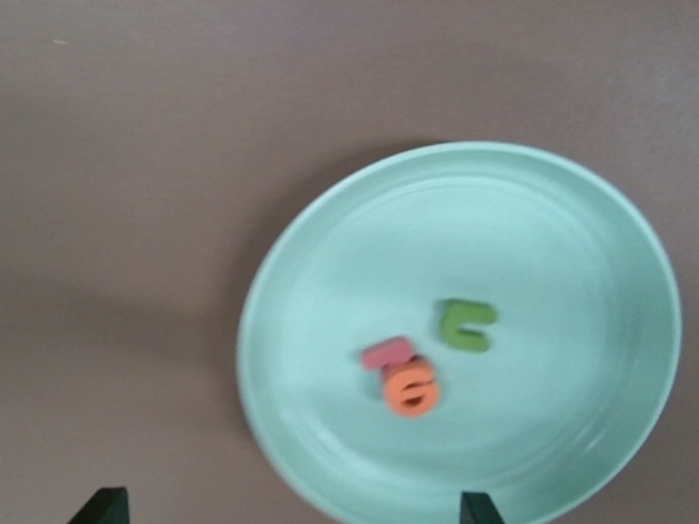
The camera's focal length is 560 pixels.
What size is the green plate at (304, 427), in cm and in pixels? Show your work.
True size ~ 19.8 cm
Opposite edges: (237, 344), (680, 344)
Size in pixels = 680 - 237 = 443 px
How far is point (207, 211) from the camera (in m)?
0.258
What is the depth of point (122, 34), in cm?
23.4
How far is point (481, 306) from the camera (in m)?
0.265
